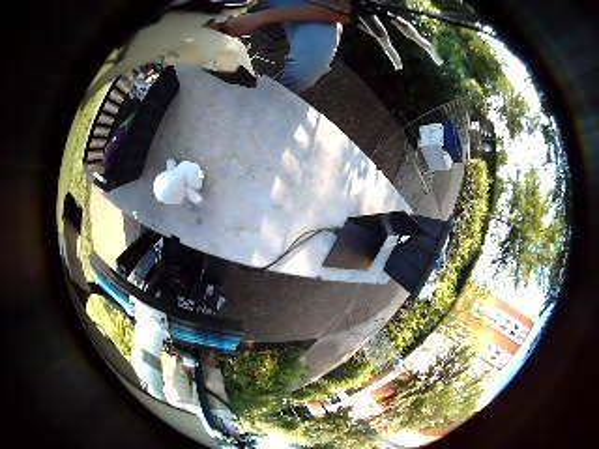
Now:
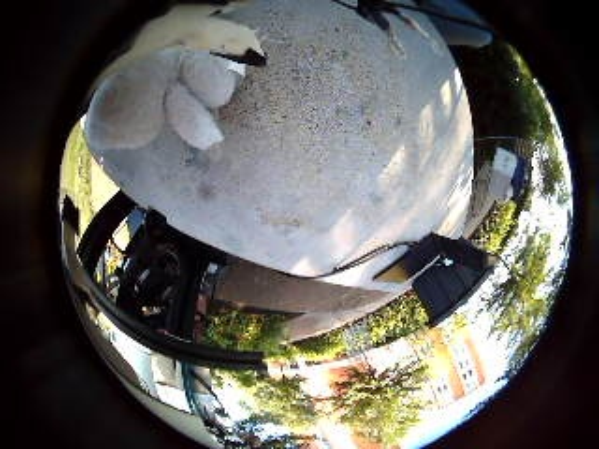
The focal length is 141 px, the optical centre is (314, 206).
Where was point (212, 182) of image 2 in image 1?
[201, 215]
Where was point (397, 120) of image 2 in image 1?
[269, 167]
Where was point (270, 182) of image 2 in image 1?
[224, 211]
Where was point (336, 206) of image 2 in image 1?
[256, 215]
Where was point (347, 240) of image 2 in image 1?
[275, 234]
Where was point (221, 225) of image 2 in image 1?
[208, 236]
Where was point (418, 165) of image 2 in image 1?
[295, 181]
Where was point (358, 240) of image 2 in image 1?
[283, 232]
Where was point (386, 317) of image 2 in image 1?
[404, 319]
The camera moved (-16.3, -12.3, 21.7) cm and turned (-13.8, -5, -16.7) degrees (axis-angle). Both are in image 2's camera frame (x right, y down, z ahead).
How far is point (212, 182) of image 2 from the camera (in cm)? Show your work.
In image 1: (201, 215)
Lens distortion: too large to triangulate
Estimated depth ≈ 14.9 cm
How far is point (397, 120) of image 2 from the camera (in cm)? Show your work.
In image 1: (269, 167)
Lens distortion: too large to triangulate
Estimated depth ≈ 15.4 cm
